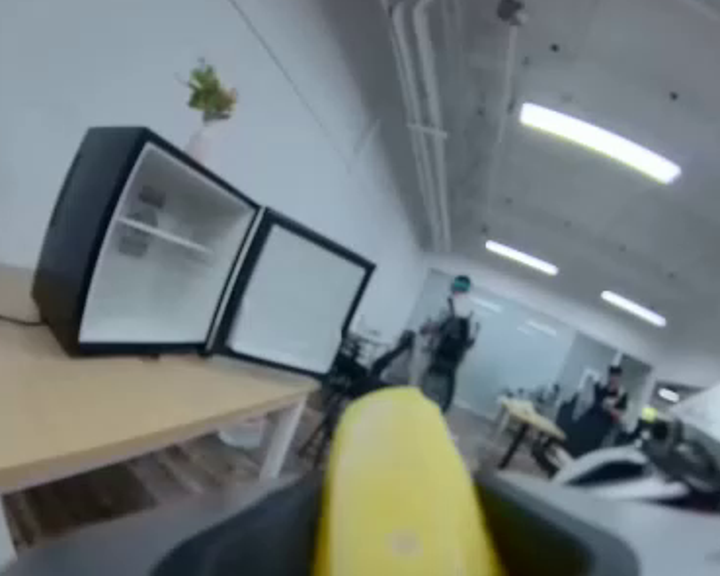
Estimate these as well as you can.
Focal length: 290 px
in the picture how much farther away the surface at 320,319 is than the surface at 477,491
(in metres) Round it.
0.9 meters
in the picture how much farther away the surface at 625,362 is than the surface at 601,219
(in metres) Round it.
1.2 meters
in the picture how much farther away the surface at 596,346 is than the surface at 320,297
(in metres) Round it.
3.6 meters
